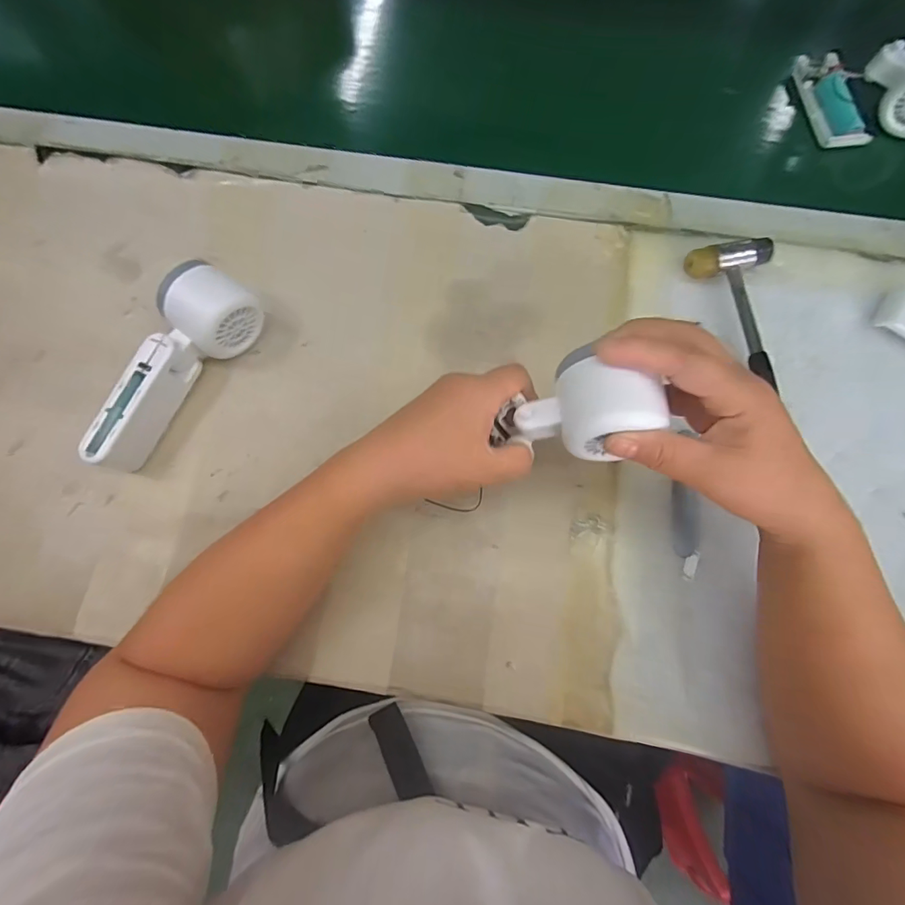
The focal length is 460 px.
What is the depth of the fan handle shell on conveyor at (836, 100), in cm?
42.2
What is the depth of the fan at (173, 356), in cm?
34.7
